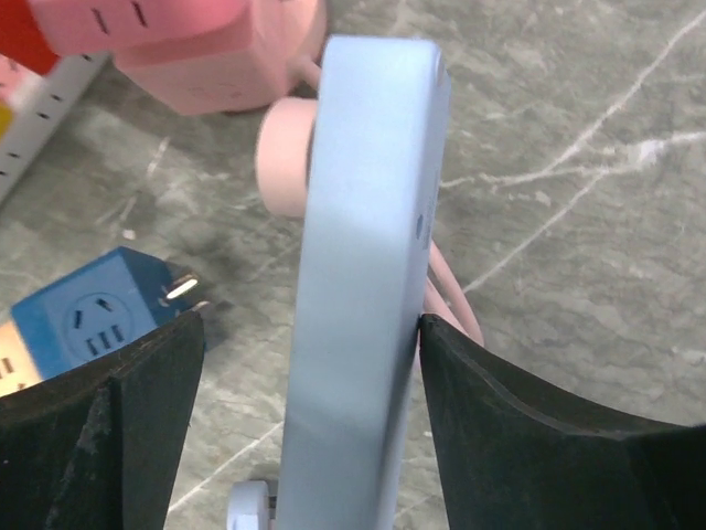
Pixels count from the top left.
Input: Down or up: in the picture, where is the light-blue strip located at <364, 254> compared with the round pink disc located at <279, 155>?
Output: down
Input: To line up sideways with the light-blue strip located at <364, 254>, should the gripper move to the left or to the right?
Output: right
